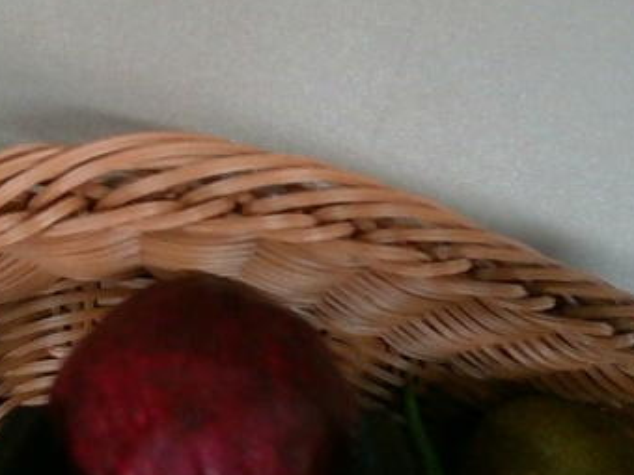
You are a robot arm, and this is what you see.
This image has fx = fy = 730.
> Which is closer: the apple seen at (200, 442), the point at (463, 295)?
Pretty sure it's the apple seen at (200, 442).
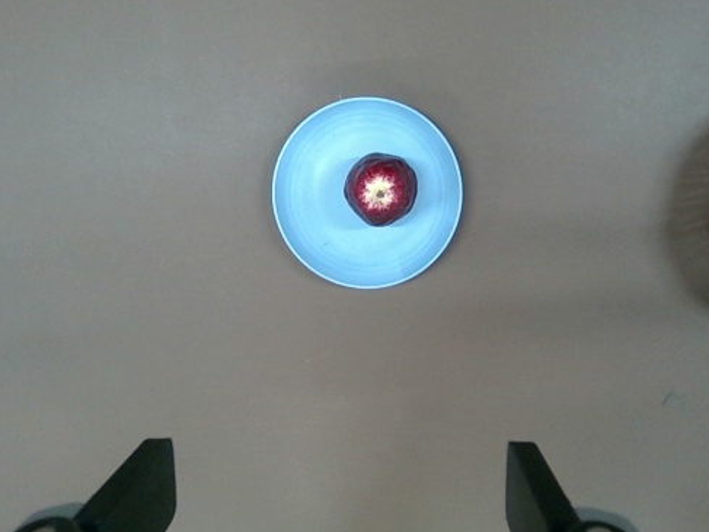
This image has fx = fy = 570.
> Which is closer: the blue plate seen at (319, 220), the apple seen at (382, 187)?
Pretty sure it's the apple.
